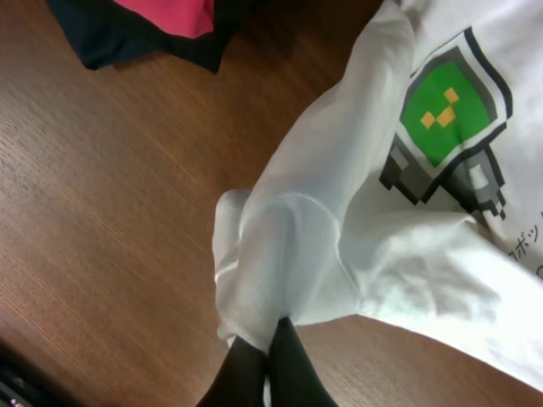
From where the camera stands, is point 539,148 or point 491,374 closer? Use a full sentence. Between point 491,374 and point 539,148, the nearer to the camera turns out to be point 539,148.
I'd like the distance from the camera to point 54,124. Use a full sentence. In camera coordinates, point 54,124 has a depth of 10.4 in.
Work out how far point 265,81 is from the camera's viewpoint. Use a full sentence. The depth at point 265,81 is 10.2 in.
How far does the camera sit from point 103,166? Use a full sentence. The camera sees point 103,166 at a depth of 10.6 in.
